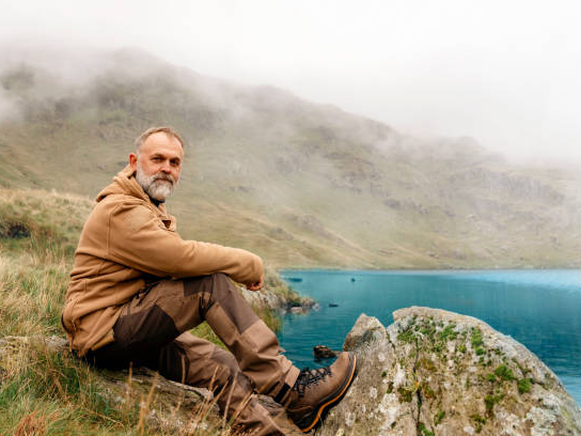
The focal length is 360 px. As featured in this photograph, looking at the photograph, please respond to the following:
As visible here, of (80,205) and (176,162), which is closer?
(176,162)

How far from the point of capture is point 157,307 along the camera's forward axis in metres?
3.55

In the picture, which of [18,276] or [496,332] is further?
[18,276]

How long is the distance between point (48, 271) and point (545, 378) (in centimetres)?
940

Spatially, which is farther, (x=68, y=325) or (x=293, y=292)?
(x=293, y=292)

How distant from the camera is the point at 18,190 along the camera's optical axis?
16.6m

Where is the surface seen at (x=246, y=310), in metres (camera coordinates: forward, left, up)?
(3.65, 0.45, -0.94)

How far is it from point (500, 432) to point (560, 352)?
2767 cm

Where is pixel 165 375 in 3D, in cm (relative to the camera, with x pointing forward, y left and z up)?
(442, 155, -195)

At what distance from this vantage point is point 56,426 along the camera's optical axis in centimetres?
270

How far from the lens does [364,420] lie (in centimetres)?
433

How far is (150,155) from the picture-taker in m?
4.12

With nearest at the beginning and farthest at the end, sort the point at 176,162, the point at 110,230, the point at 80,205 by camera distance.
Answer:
1. the point at 110,230
2. the point at 176,162
3. the point at 80,205

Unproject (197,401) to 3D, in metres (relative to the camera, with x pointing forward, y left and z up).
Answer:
(4.51, 1.18, -2.31)

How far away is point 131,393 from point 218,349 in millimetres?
1089

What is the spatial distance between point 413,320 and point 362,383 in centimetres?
123

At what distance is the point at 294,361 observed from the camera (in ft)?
57.3

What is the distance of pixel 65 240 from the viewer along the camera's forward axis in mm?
13357

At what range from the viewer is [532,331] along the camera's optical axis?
3124 centimetres

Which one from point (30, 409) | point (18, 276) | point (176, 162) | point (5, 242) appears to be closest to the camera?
point (30, 409)

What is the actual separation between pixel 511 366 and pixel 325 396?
2.10 m

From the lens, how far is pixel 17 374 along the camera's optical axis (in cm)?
346

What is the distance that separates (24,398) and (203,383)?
6.11 ft
